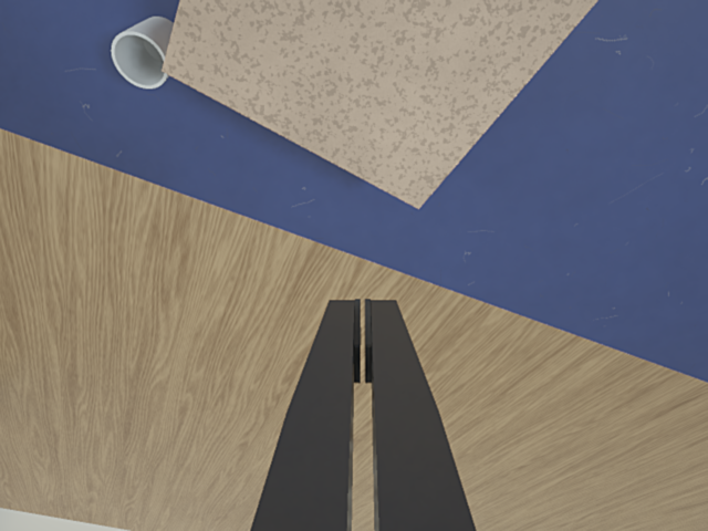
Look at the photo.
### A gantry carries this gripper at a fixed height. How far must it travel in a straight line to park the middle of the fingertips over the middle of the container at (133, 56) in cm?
15

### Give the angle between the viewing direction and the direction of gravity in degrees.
43

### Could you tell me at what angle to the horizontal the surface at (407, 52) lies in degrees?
0

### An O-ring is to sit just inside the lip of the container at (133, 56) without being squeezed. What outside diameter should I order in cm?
3

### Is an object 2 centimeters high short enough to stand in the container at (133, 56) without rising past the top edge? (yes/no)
Yes

